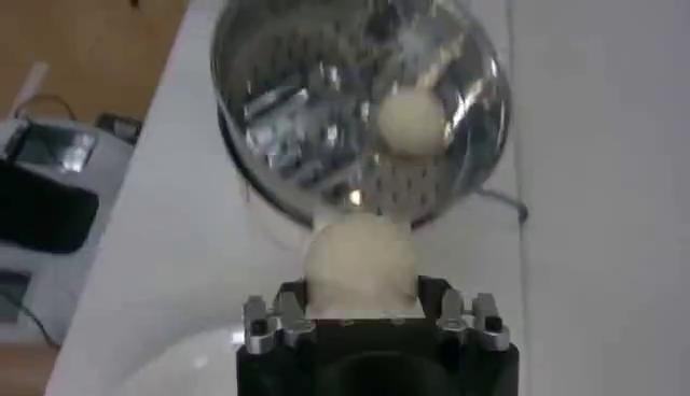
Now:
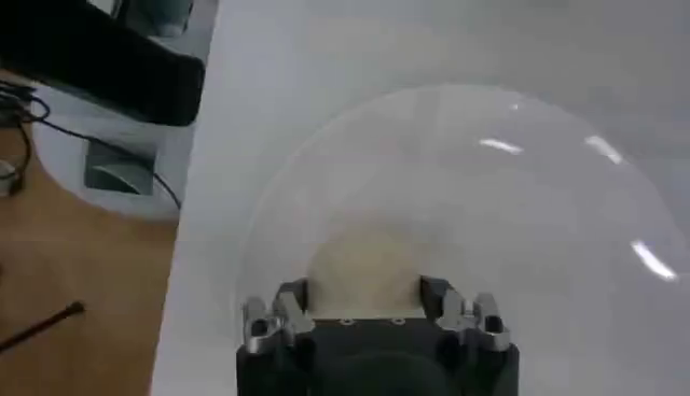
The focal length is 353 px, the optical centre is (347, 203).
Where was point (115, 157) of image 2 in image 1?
out of view
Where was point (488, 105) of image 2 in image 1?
hidden
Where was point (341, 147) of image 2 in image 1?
[168, 367]
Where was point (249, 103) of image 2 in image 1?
[110, 325]
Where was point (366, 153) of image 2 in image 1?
[185, 369]
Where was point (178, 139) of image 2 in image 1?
[59, 266]
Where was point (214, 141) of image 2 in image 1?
[77, 354]
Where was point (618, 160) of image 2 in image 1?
hidden
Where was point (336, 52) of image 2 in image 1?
[179, 288]
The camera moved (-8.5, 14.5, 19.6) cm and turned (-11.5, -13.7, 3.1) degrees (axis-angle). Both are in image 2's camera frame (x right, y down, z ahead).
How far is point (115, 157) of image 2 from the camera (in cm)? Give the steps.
In image 1: out of view, so can't triangulate
Depth ≈ 81.8 cm
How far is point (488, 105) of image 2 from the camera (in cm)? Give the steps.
In image 1: hidden, so can't triangulate
Depth ≈ 25.1 cm
